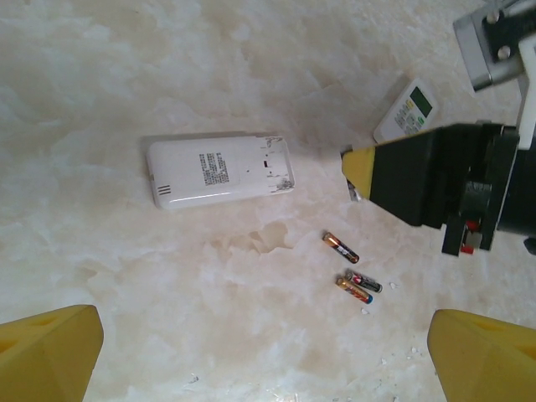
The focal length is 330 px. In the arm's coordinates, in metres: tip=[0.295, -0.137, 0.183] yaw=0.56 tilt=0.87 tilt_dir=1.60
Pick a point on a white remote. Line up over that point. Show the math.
White remote: at (414, 110)
Where the gripper would land: (144, 304)
Offset right in the image ≈ 0.301 m
Offset up in the image ≈ 0.232 m
Image right, in the arm's axes = (cos(yaw), sin(yaw)) = (cos(0.56), sin(0.56)) = (0.847, 0.531)
Image up, in the arm's axes = (-sin(yaw), cos(yaw)) = (-0.531, 0.847)
Move = offset right * image right + offset up * image up = 0.301 * (0.847, 0.531) + 0.232 * (-0.531, 0.847) = (0.132, 0.356) m
Goal = tip + move = (0.295, -0.137) + (0.132, 0.356) = (0.427, 0.219) m
Distance to move = sqrt(0.132^2 + 0.356^2) = 0.380 m
Lined up already (within 0.02 m)? 0.380 >= 0.02, so no
